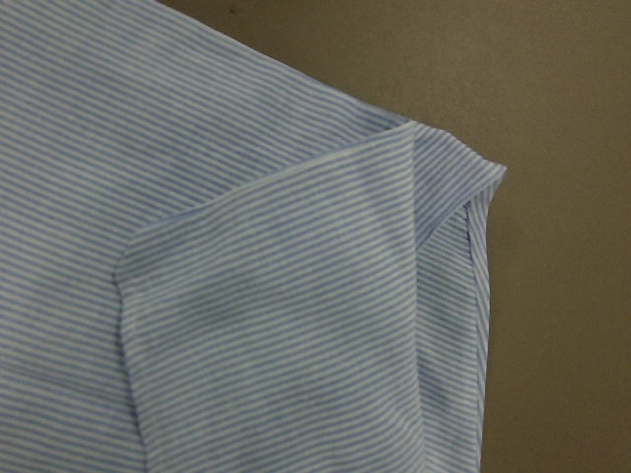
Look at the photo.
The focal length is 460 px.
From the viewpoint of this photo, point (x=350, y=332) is 158 mm away.
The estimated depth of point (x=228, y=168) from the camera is 164 mm.
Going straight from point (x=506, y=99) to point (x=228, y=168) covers 124 mm.
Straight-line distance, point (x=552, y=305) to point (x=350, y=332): 94 mm.
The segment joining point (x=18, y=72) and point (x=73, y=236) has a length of 57 mm.
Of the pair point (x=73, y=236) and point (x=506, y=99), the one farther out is point (x=506, y=99).
